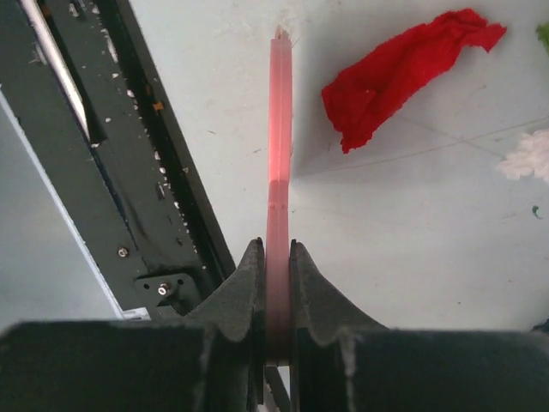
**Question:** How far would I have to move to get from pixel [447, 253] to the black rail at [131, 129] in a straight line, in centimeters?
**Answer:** About 28 cm.

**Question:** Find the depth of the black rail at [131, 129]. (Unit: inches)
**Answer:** About 12 in.

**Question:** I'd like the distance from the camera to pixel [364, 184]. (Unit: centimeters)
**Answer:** About 29 cm.

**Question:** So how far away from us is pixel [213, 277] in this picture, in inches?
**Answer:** About 14 in.

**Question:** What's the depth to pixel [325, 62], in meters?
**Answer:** About 0.26 m.

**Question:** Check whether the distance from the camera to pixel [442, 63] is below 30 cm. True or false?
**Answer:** True.

